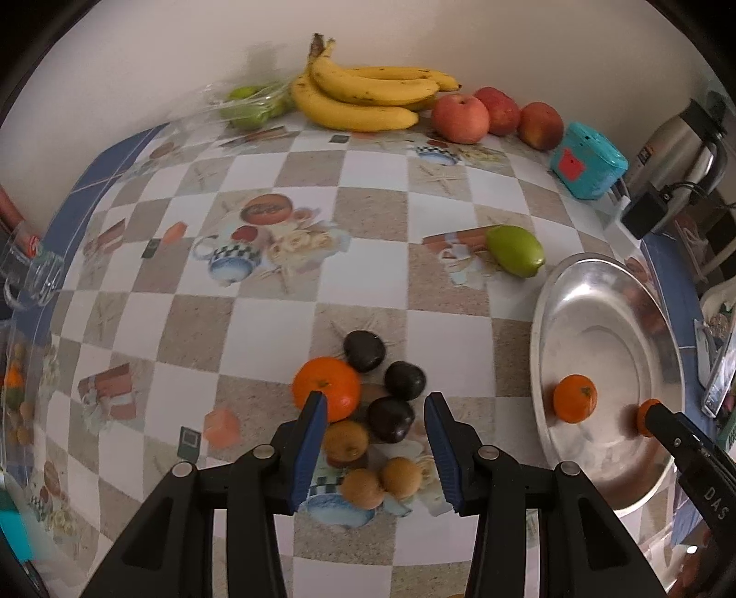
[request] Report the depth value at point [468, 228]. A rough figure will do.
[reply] 234 millimeters.
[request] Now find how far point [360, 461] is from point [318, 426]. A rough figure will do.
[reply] 80 millimeters.
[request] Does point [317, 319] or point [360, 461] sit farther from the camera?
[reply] Point [317, 319].
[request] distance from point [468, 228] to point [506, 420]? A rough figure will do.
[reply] 164 millimeters.
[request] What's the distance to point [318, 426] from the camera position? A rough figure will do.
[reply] 101 millimeters.
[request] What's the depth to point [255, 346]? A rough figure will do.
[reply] 189 millimeters.
